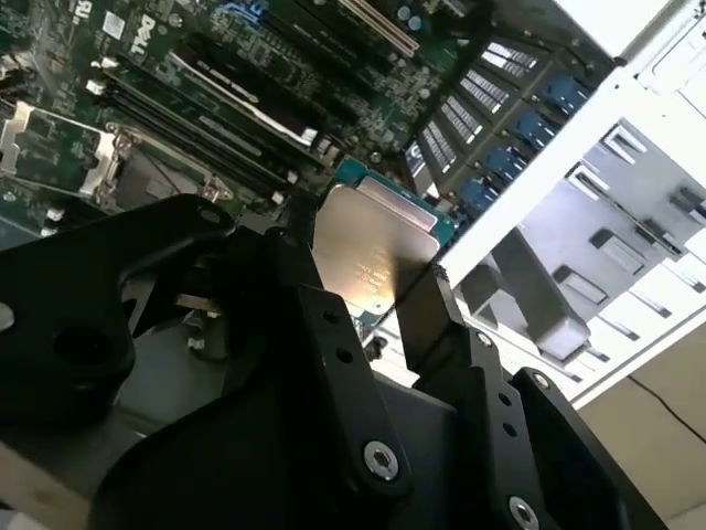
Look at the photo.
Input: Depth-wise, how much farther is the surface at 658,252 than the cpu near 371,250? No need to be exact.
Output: About 0.26 m further away.
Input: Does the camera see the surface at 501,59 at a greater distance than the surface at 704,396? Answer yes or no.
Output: no
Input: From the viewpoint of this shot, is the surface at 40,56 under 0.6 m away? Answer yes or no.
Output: yes
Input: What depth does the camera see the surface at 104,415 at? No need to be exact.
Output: 0.06 m.
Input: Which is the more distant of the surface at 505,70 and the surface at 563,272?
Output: The surface at 563,272 is further away.
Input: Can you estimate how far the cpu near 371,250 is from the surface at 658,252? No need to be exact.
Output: I get 0.38 m.
